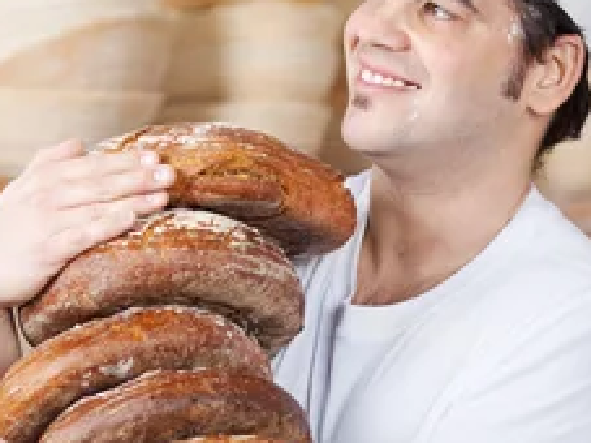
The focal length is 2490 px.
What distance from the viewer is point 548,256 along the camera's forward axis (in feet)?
7.87

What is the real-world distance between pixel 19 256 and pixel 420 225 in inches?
18.5

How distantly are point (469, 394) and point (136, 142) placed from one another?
0.39m

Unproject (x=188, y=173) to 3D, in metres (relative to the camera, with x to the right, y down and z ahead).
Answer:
(-0.09, -0.04, 2.20)

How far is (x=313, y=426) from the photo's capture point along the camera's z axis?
2.45m

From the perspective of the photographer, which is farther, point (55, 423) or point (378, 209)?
point (378, 209)

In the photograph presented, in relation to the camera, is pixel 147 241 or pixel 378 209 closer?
pixel 147 241

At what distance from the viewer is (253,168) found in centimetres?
222

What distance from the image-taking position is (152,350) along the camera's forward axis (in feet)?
6.96

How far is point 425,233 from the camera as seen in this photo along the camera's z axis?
2.50 metres

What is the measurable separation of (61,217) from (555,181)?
96.4 inches

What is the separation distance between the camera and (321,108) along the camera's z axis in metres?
4.05

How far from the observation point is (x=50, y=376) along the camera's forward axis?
2.11m

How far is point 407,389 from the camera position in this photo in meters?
2.36

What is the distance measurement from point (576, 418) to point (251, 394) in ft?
1.12

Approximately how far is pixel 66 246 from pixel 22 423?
0.16 meters

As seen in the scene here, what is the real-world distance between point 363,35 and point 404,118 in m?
0.09

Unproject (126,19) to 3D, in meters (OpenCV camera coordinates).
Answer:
(-0.26, -0.31, 3.79)

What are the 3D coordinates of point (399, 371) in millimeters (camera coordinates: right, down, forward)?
(99, 143, 2381)

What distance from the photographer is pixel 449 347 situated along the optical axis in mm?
2356
